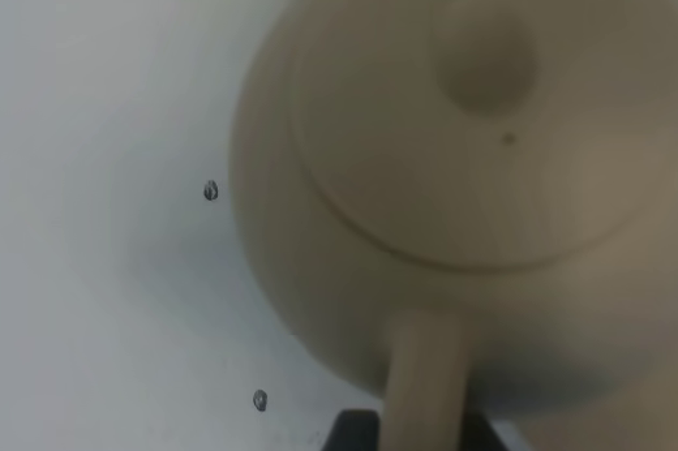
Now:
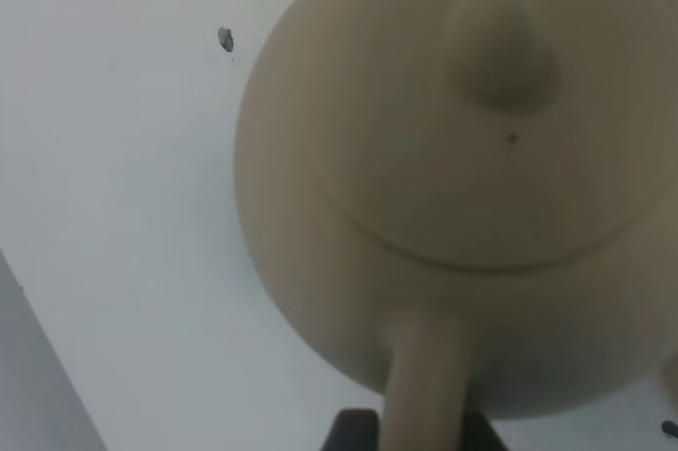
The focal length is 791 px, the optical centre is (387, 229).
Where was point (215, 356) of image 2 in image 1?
[37, 220]
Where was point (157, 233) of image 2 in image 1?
[5, 71]
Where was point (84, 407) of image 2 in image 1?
out of view
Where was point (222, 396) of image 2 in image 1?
[33, 265]
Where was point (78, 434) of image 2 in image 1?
out of view
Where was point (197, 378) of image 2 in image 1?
[9, 240]
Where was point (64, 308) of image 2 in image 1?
out of view
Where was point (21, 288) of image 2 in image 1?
out of view
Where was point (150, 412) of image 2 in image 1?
out of view
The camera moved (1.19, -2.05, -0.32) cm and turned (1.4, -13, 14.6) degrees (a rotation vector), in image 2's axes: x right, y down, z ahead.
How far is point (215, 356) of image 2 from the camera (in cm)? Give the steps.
In image 1: (37, 220)
Lens distortion: small
Without the rotation = (37, 220) rotated by (-1.4, 13, -14.6) degrees = (244, 300)
Parallax in y = 300 − 356 = -56 px
Pixels from centre = 300 − 229 = 71 px
Depth = (focal length × move down − pixels from centre × move ahead) / parallax = (791 × (-2.05) − 71 × (-0.32)) / (-56) = (-1621.55 − (-22.72)) / (-56) = -1598.83 / (-56) = 28.6 cm
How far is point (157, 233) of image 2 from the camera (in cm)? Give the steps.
In image 1: (5, 71)
Lens distortion: small
Without the rotation = (5, 71) rotated by (-1.4, 13, -14.6) degrees = (185, 174)
Parallax in y = 174 − 233 = -59 px
Pixels from centre = 174 − 229 = -55 px
Depth = (focal length × move down − pixels from centre × move ahead) / parallax = (791 × (-2.05) − (-55) × (-0.32)) / (-59) = (-1621.55 − 17.6) / (-59) = -1639.15 / (-59) = 27.8 cm
